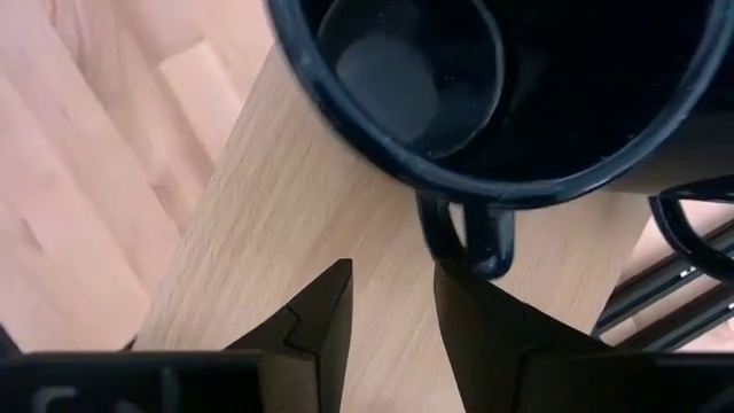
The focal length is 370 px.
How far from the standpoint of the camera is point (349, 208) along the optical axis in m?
0.160

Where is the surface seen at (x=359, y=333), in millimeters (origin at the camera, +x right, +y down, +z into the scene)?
(-2, 55, 166)

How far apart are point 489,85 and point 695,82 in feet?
0.292

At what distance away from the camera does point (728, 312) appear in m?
0.349

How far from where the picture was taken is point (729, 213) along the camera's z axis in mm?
350

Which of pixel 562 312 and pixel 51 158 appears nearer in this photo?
pixel 562 312

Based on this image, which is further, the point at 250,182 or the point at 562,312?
the point at 562,312

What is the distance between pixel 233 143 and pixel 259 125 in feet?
0.043

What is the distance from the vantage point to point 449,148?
0.521 feet

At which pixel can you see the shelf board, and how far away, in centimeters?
(287, 218), 15.6 centimeters

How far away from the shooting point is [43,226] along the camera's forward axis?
0.276m

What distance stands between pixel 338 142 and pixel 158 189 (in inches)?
7.70

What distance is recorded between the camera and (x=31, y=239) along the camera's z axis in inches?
10.86

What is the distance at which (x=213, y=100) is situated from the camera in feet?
0.929

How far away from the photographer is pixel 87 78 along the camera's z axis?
27.0 cm

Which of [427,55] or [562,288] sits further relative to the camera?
[562,288]

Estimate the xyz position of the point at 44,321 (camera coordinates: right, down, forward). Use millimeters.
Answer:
(-245, 86, 282)

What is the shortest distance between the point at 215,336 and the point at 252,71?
0.676ft
